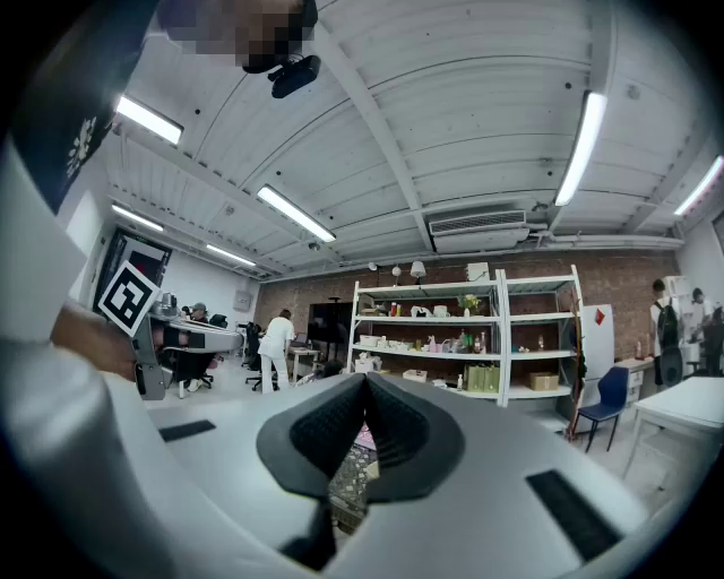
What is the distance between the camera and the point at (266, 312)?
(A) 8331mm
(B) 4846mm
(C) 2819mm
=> (B)
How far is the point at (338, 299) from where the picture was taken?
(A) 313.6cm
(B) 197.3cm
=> (A)
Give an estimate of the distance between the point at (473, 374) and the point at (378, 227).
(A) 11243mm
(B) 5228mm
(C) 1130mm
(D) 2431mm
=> (D)
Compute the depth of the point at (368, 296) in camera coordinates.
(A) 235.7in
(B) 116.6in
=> (B)
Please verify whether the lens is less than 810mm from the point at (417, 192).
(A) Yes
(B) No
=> (B)
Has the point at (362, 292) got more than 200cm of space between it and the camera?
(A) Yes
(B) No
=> (A)
